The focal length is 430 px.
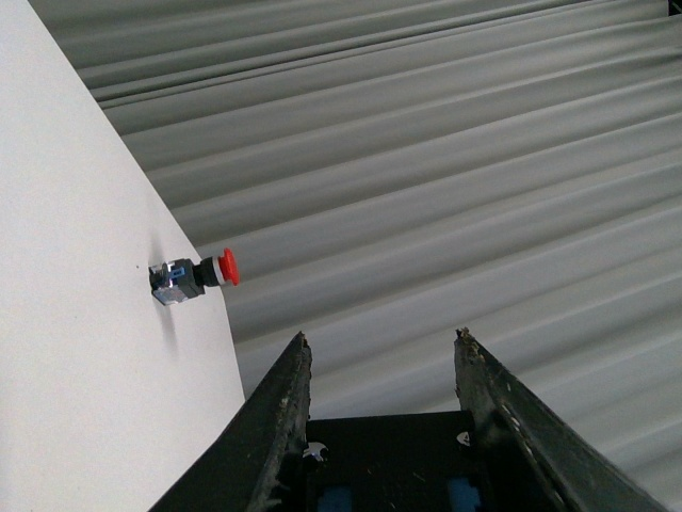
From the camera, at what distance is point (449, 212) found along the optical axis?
3.634ft

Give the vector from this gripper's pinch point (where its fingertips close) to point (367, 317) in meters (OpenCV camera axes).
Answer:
(0.051, 0.108, 0.881)

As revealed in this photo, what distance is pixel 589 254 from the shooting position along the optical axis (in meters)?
1.07

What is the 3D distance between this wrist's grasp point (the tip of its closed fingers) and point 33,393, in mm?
204

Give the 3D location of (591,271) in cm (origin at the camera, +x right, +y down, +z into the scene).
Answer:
(62.8, 2.2, 105.6)

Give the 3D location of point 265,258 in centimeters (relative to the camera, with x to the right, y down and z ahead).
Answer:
(-18.2, -0.9, 103.6)

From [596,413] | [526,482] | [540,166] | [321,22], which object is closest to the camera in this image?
[526,482]

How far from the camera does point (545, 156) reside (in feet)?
3.87

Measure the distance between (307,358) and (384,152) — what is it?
115.3 centimetres

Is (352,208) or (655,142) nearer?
(352,208)

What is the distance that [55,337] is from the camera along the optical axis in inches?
9.66

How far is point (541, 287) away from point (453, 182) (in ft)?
1.14

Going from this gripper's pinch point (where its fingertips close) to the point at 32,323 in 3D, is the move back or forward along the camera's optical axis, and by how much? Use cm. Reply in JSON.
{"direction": "forward", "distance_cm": 12.6}

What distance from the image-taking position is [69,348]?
256 millimetres

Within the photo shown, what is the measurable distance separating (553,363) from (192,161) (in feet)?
3.41

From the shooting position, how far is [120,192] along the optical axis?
0.42 m

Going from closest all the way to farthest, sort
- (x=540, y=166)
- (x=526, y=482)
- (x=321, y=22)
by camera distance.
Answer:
1. (x=526, y=482)
2. (x=540, y=166)
3. (x=321, y=22)

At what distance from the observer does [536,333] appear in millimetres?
991

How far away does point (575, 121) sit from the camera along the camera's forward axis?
1.25 metres

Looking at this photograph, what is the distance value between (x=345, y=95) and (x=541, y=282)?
29.49 inches

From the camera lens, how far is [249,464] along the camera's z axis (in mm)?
62

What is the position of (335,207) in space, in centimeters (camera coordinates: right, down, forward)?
(-1.4, -14.5, 112.3)

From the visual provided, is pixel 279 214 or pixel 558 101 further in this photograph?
pixel 558 101

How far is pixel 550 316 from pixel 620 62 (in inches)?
36.00

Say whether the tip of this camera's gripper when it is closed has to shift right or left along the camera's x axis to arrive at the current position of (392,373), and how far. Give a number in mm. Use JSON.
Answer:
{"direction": "right", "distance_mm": 105}

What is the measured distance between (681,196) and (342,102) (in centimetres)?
97.3
